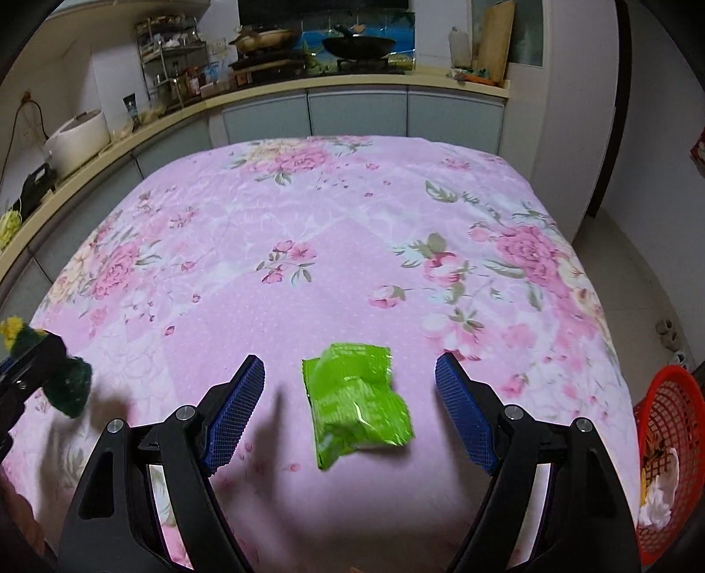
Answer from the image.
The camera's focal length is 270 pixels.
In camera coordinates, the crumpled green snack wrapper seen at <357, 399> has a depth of 9.7 cm.
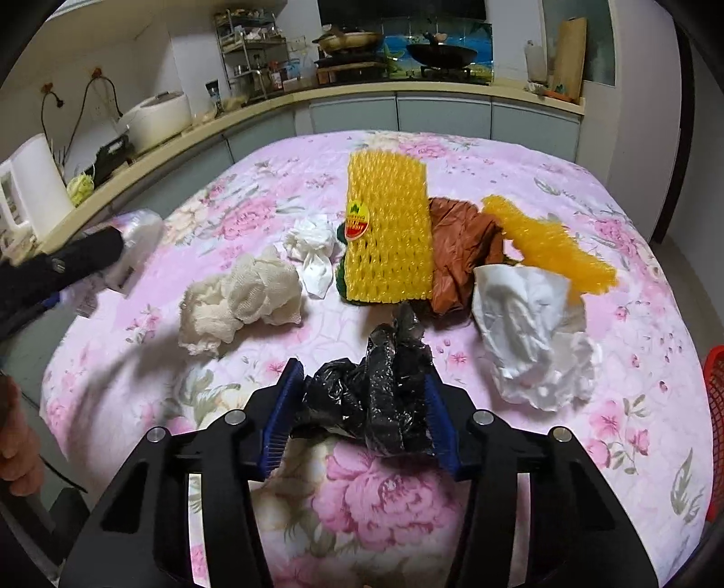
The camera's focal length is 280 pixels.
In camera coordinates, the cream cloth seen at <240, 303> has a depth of 14.9 cm.
